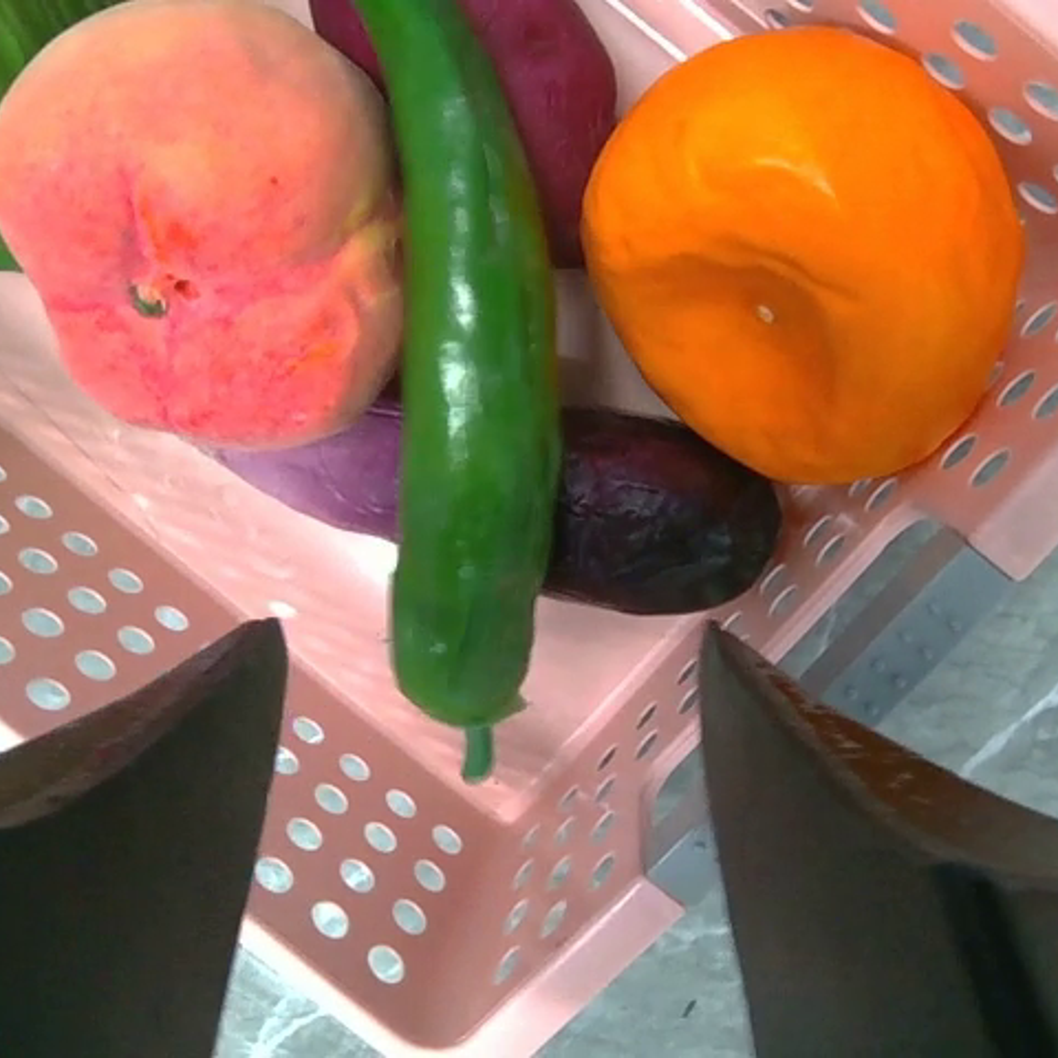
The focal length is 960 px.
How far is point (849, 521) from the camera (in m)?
0.20
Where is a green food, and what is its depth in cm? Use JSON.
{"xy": [479, 450], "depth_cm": 16.6}
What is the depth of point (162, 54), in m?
0.14
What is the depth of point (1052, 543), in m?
0.15
